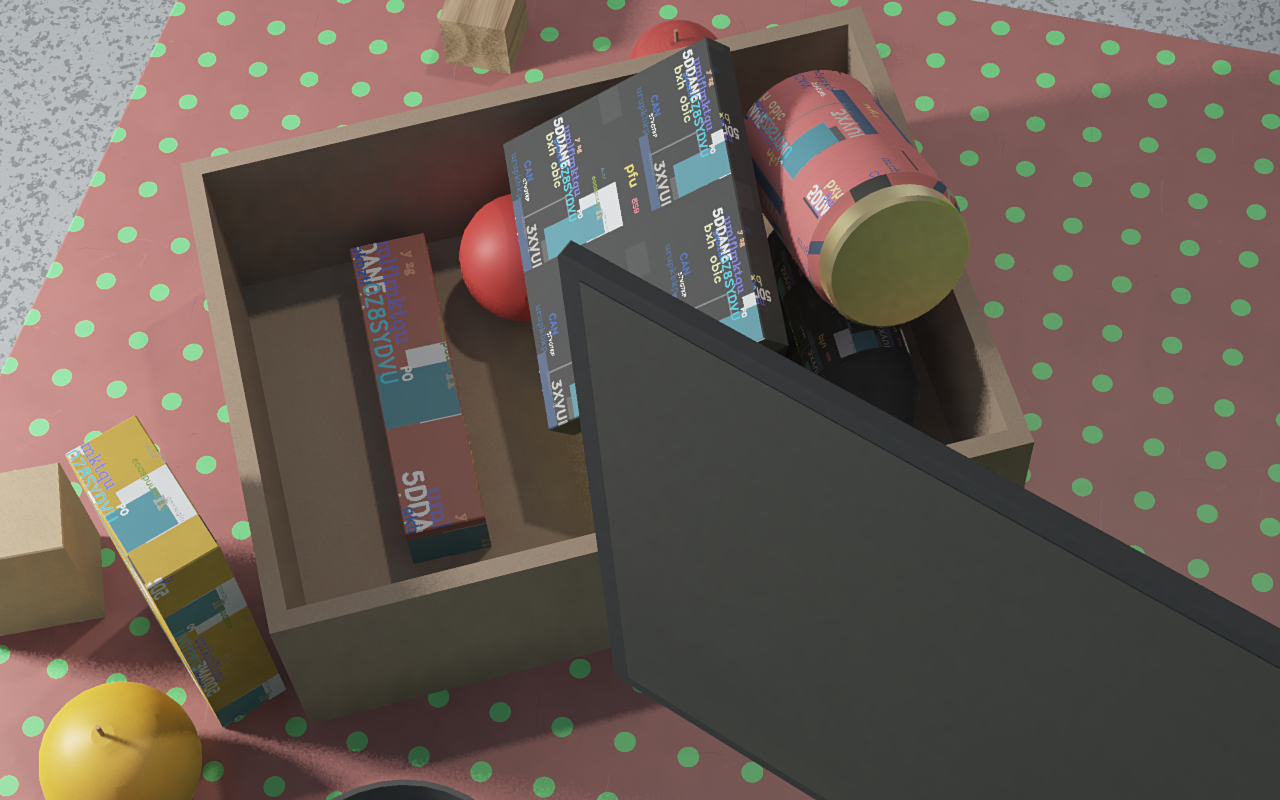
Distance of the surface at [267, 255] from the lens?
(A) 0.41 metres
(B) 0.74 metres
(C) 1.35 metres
C
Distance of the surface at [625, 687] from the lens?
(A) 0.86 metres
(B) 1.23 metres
B
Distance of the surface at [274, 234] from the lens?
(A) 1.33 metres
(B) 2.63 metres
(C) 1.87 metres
A
